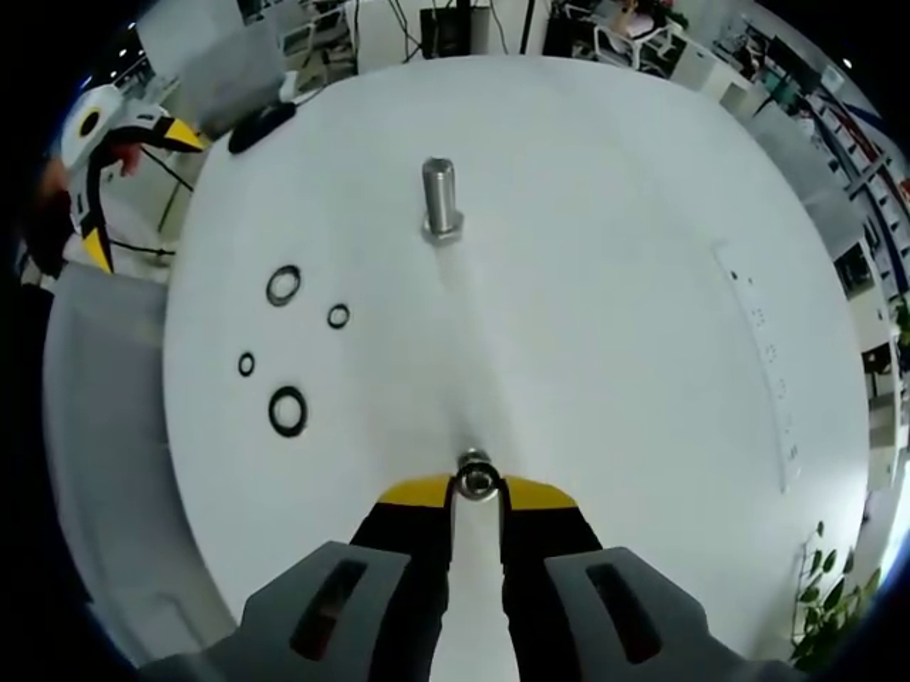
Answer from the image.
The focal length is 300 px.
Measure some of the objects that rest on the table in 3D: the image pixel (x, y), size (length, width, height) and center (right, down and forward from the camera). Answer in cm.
silver metal bolt: [442, 223]; [2.6, 2.2, 6.7]; [-1.0, -8.6, 18.2] cm

